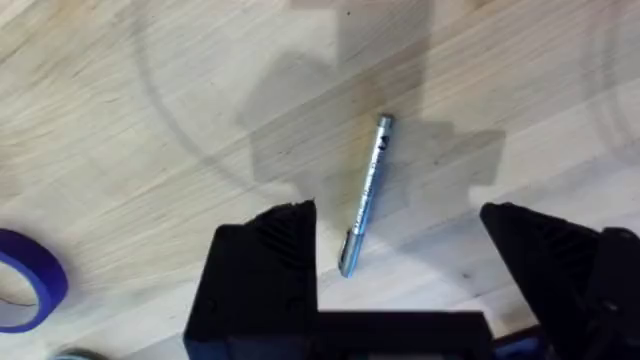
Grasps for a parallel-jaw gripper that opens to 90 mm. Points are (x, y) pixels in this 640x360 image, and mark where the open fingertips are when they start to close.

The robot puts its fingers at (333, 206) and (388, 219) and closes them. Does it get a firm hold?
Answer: Yes

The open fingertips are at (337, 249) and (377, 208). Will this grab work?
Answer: No

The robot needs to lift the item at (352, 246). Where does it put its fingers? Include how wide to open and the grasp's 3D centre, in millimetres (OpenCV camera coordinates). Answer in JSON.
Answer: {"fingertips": [[329, 202], [396, 212]], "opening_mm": 55, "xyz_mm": [37, 19, 289]}

